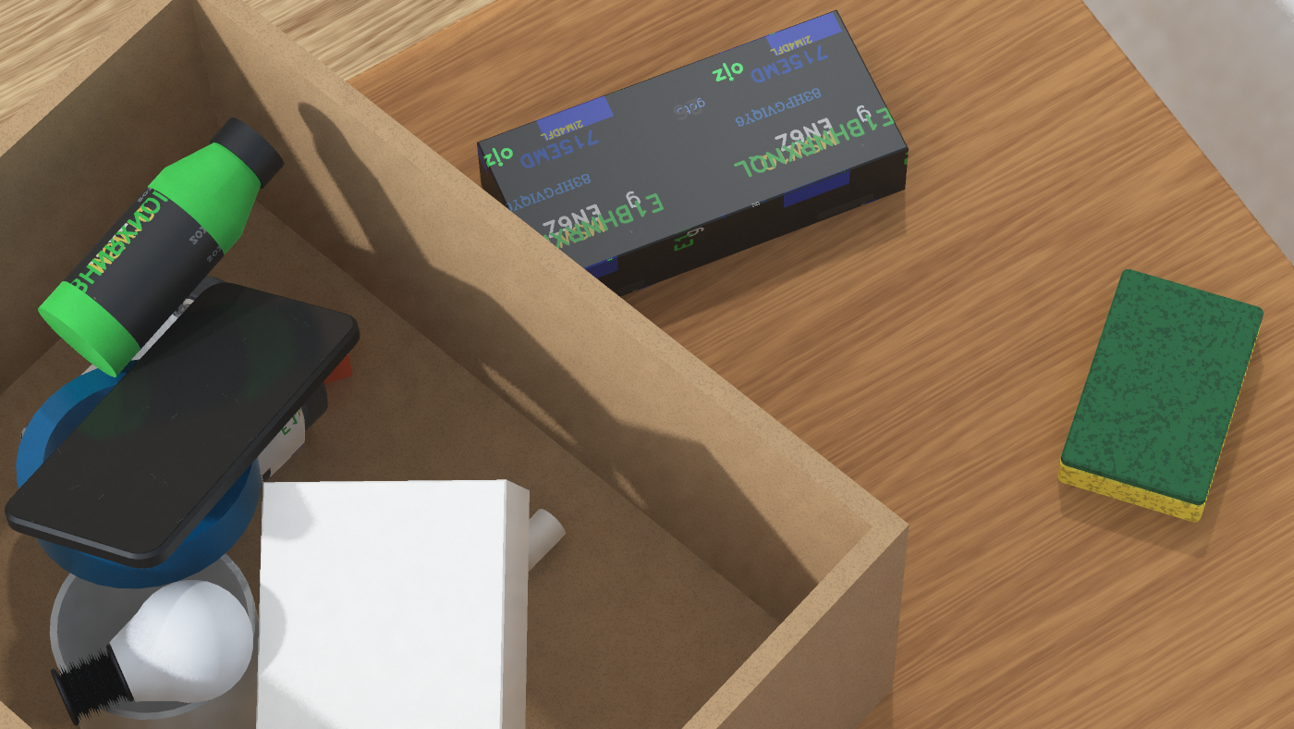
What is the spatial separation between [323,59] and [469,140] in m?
0.878

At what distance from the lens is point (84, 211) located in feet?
5.855

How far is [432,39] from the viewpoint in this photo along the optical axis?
1.915m

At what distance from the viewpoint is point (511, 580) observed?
5.375 ft

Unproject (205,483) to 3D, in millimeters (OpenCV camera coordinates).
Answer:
(-176, 47, 1634)

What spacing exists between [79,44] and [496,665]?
123.0cm

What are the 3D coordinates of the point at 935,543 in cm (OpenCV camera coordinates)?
(12.7, 7.9, 179.5)

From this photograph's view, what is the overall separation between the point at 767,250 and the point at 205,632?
36.7 centimetres

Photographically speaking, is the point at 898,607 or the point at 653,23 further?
the point at 653,23

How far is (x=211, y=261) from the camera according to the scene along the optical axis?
1.699 m

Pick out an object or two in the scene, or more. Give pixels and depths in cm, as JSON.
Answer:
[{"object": "phone", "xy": [182, 426], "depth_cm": 166.3}, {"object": "bulb", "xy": [166, 652], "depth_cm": 162.3}]

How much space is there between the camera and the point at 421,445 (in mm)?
1817

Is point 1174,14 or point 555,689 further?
point 1174,14

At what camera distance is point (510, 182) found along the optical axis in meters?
1.835

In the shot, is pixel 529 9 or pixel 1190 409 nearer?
pixel 1190 409

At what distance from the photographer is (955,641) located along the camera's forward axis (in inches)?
69.84

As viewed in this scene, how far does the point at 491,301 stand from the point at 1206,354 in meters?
0.321

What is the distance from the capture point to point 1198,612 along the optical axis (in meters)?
1.778
